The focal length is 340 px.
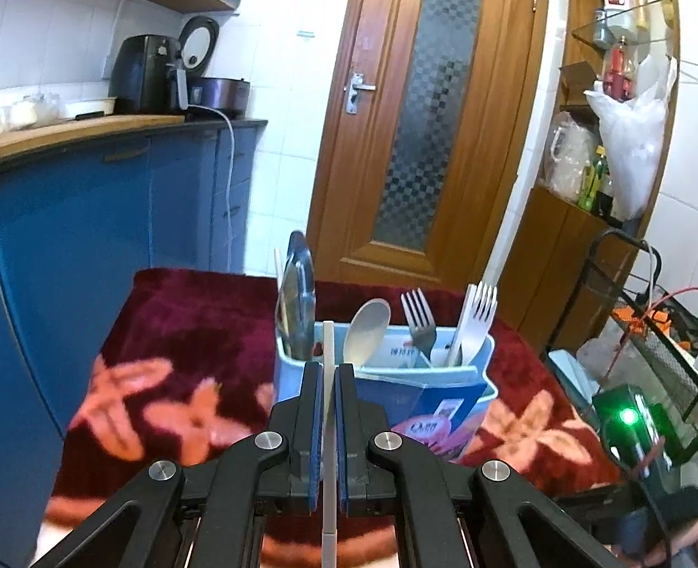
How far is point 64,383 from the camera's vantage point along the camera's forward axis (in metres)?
0.527

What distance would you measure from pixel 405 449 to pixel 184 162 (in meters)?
1.005

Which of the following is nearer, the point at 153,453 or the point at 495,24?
the point at 153,453

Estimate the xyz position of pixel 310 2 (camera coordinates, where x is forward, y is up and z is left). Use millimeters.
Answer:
(1094, 1199, 145)

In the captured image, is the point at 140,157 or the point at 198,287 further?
the point at 140,157

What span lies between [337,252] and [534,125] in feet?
3.562

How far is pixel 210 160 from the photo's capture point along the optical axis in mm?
1026

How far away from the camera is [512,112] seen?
1223 millimetres

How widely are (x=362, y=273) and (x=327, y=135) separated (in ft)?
2.119

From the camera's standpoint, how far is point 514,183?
4.451 ft

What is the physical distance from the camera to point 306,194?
1.501 metres

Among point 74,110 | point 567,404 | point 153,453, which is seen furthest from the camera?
point 74,110

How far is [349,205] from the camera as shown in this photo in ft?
4.853

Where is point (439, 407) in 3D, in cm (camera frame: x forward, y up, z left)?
(22.3, -8.6, -6.3)

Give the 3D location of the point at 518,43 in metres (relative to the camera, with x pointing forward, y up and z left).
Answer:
(1.072, 1.026, -0.745)

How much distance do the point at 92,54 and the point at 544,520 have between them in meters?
1.428

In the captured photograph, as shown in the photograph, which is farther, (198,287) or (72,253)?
(72,253)

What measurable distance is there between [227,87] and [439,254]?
1.155 metres

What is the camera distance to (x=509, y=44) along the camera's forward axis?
1.083 meters

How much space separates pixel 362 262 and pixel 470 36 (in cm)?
114.6

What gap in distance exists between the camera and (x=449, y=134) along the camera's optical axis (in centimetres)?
130.9

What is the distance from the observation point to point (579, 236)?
870mm

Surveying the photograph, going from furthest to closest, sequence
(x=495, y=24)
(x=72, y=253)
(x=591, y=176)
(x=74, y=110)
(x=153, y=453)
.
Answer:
(x=495, y=24), (x=591, y=176), (x=74, y=110), (x=72, y=253), (x=153, y=453)
